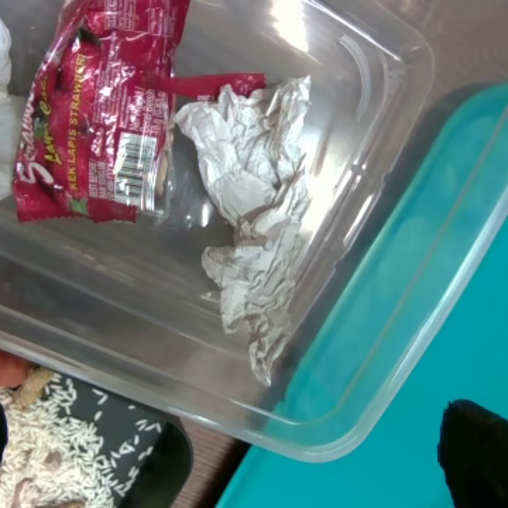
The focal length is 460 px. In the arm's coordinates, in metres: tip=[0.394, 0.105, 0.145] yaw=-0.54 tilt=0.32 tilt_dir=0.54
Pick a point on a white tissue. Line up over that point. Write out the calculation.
White tissue: pixel (243, 129)
Spot straight below the gripper: (179, 272)
Gap right in the image: about 0.029 m
Gap up in the image: about 0.070 m
Image right, in the arm's axes = (cos(yaw), sin(yaw)) = (cos(-0.54), sin(-0.54)) = (0.858, -0.514)
Image up, in the arm's axes = (-sin(yaw), cos(yaw)) = (0.514, 0.858)
Move = gap right * image right + gap up * image up = 0.029 * (0.858, -0.514) + 0.070 * (0.514, 0.858) = (0.061, 0.045) m
Target = tip + move = (0.394, 0.105) + (0.061, 0.045) = (0.455, 0.150) m
Length of the move = sqrt(0.061^2 + 0.045^2) = 0.076 m
Lined up to begin with (within 0.02 m)? 0.076 >= 0.02, so no
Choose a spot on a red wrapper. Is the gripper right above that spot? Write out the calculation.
Red wrapper: pixel (89, 175)
Spot straight below the gripper: (179, 272)
Gap right in the image: about -0.040 m
Gap up in the image: about 0.049 m
Image right, in the arm's axes = (cos(yaw), sin(yaw)) = (cos(-0.54), sin(-0.54)) = (0.858, -0.514)
Image up, in the arm's axes = (-sin(yaw), cos(yaw)) = (0.514, 0.858)
Move = gap right * image right + gap up * image up = -0.040 * (0.858, -0.514) + 0.049 * (0.514, 0.858) = (-0.009, 0.063) m
Target = tip + move = (0.394, 0.105) + (-0.009, 0.063) = (0.385, 0.168) m
Length of the move = sqrt((-0.009)^2 + 0.063^2) = 0.064 m
Lined up (within 0.02 m)? 0.064 >= 0.02, so no
